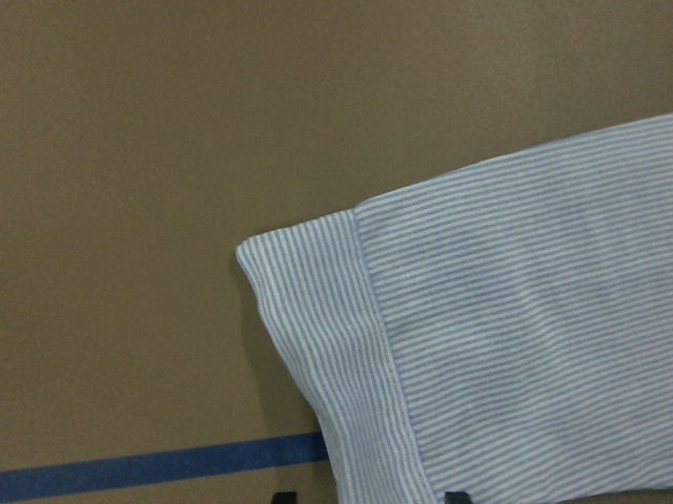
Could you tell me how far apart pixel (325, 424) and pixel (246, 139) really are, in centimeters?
10.3 cm.
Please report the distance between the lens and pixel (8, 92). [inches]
6.5 in.
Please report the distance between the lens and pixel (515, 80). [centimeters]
19.2 cm.
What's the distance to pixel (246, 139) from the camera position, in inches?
6.9 in.
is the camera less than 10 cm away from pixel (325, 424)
No.
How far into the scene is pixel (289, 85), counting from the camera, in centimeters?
17.9 cm.
